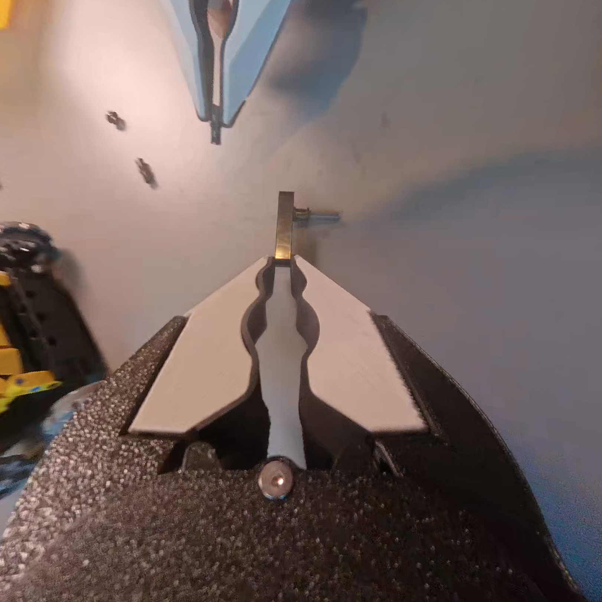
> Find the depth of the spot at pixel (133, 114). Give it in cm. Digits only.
18.5
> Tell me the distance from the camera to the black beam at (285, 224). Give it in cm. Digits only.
14.8
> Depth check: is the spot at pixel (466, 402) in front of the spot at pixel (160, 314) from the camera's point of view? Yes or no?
yes
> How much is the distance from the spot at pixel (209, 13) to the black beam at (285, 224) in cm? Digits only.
11.2
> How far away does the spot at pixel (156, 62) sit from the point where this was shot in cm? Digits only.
18.3
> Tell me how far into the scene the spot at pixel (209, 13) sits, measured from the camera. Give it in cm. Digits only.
14.2
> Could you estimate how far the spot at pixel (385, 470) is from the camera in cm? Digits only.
6.2
